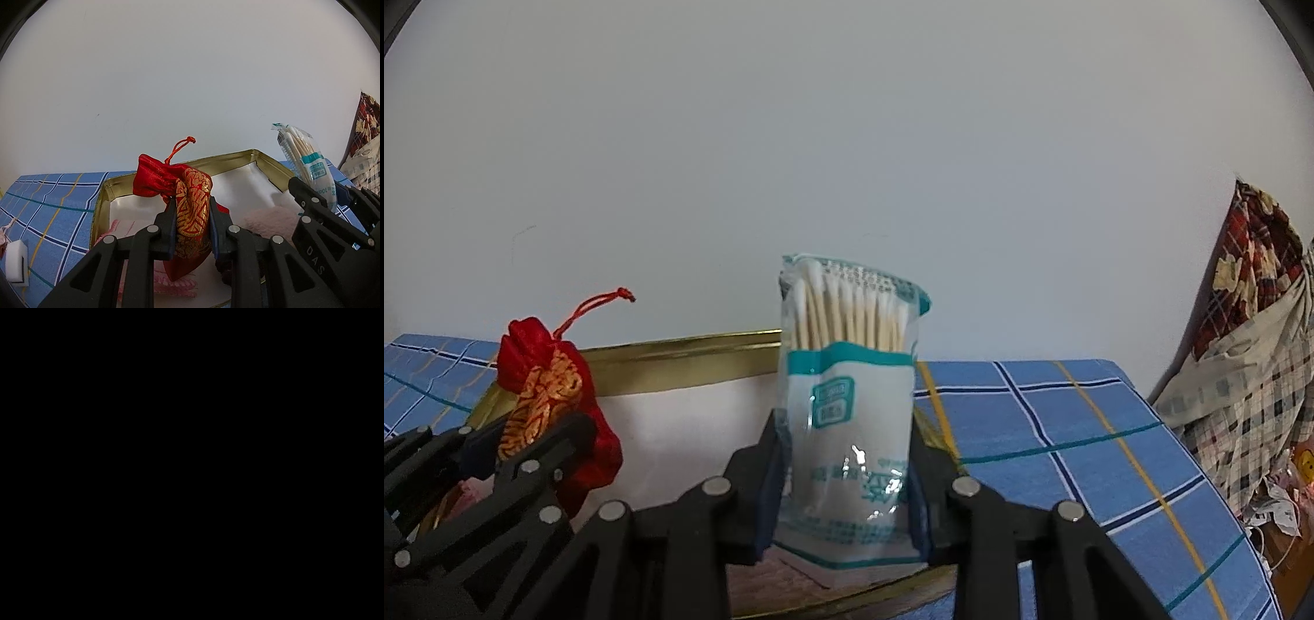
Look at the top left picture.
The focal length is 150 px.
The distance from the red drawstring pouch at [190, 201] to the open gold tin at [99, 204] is 12.3 cm.
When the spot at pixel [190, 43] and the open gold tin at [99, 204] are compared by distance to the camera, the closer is the open gold tin at [99, 204].
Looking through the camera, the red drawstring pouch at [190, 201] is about 9.6 cm away.
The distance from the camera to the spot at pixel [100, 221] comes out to 13.1 cm.
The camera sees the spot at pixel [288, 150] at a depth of 12.5 cm.
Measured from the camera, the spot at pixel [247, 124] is 25.7 cm away.
